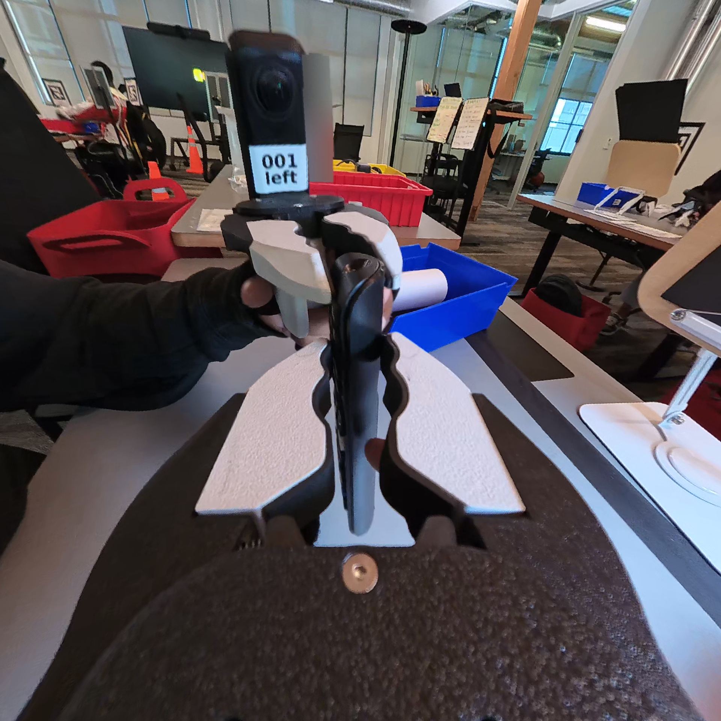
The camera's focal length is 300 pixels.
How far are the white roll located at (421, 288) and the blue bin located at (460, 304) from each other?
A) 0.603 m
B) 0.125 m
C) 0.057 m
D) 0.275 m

B

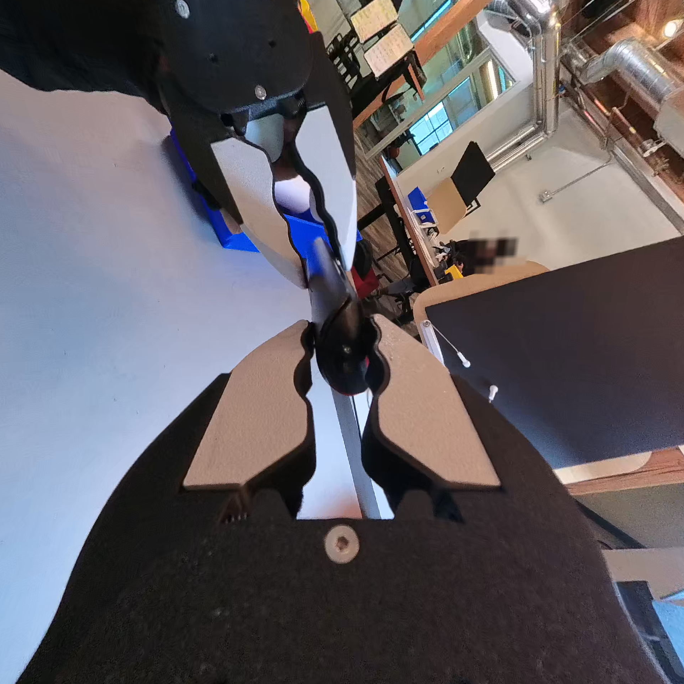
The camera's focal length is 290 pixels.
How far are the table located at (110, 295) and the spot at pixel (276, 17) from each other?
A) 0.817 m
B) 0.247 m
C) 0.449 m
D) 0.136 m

B

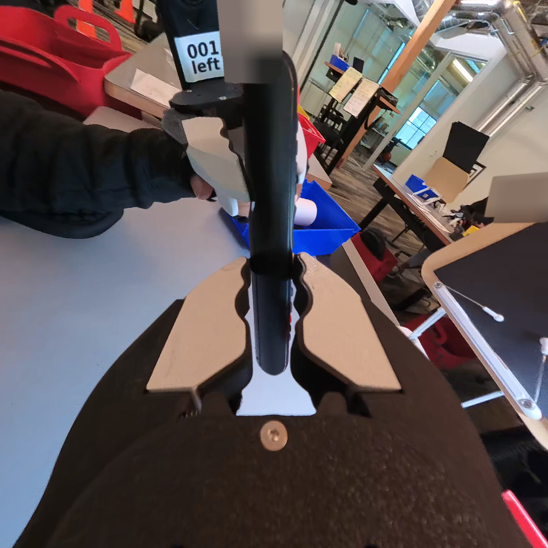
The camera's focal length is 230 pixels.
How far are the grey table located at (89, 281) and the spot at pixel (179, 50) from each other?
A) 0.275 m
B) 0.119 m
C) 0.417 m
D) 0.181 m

A

